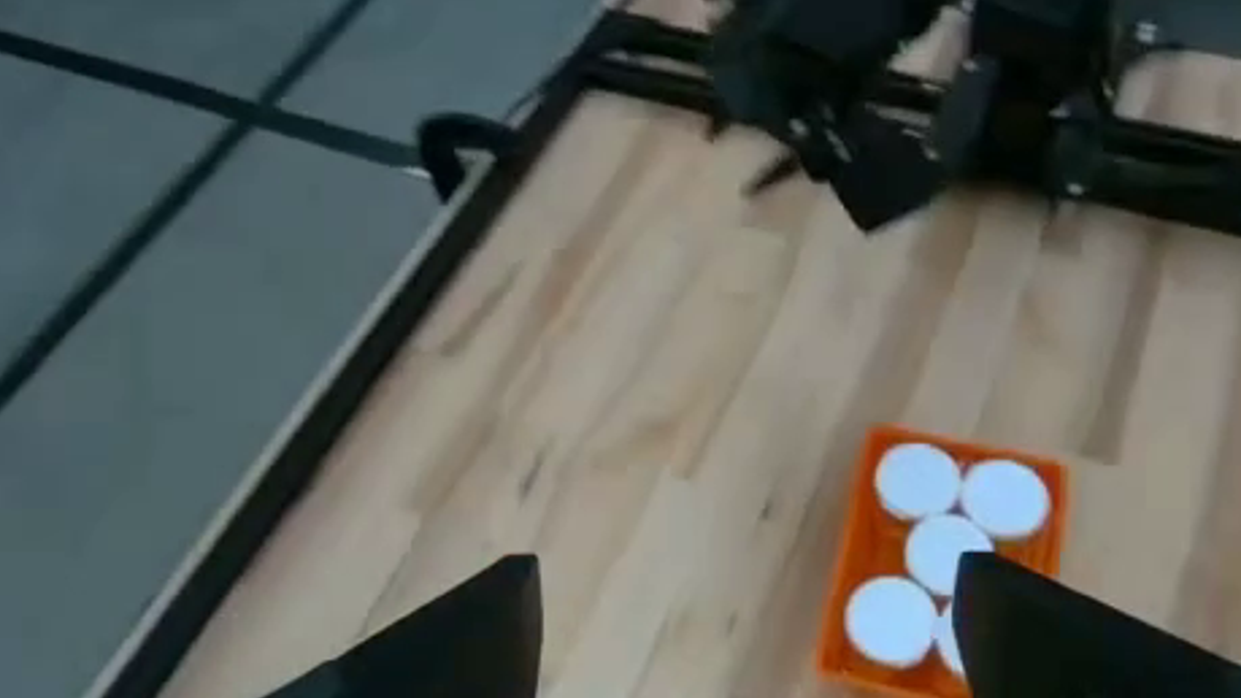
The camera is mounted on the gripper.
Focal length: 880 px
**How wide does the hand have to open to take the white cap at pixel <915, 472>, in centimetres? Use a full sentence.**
The white cap at pixel <915, 472> measures 4.5 centimetres across.

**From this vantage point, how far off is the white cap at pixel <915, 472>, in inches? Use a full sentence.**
The white cap at pixel <915, 472> appears at a camera distance of 19.0 inches.

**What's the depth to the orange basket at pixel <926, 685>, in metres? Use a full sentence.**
The depth of the orange basket at pixel <926, 685> is 0.452 metres.

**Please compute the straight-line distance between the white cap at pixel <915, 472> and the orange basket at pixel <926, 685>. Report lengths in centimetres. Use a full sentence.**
The direct distance between the white cap at pixel <915, 472> and the orange basket at pixel <926, 685> works out to 11.4 centimetres.

